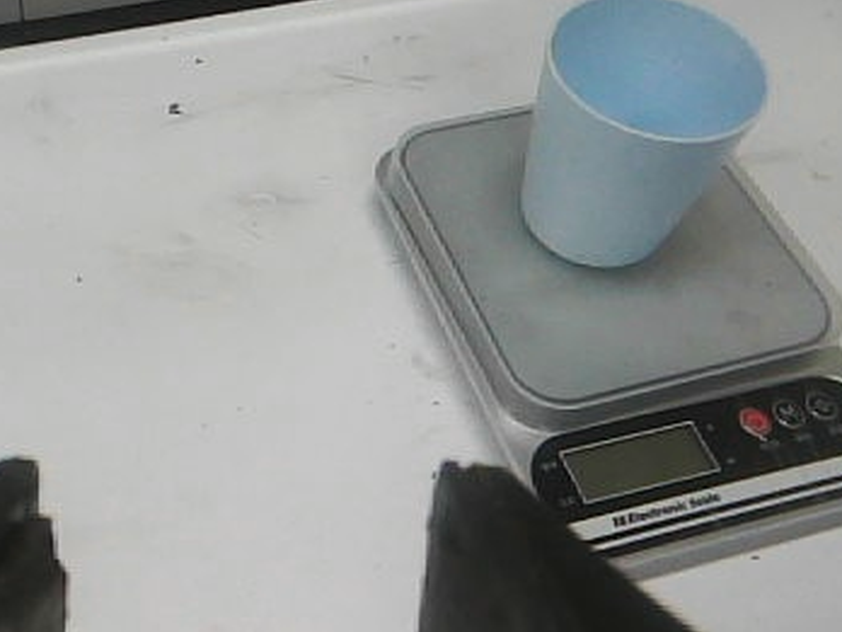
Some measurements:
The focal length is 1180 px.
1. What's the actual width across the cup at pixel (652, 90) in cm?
6.6 cm
